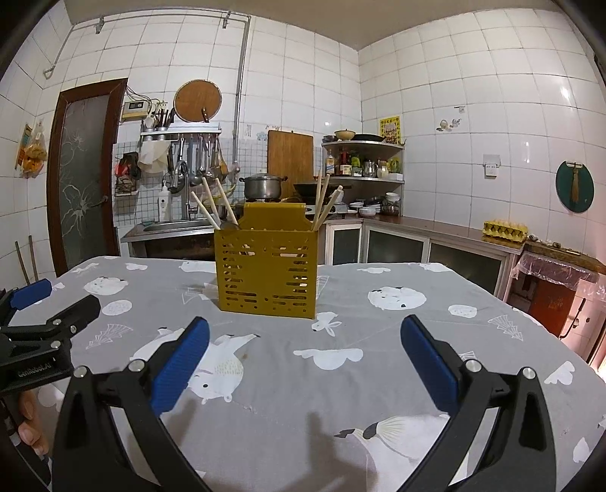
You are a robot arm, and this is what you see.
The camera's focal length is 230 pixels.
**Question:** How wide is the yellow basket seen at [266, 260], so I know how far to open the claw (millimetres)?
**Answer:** I'd estimate 149 mm.

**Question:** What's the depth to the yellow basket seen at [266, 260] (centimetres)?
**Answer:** Somewhere near 32.6 cm.

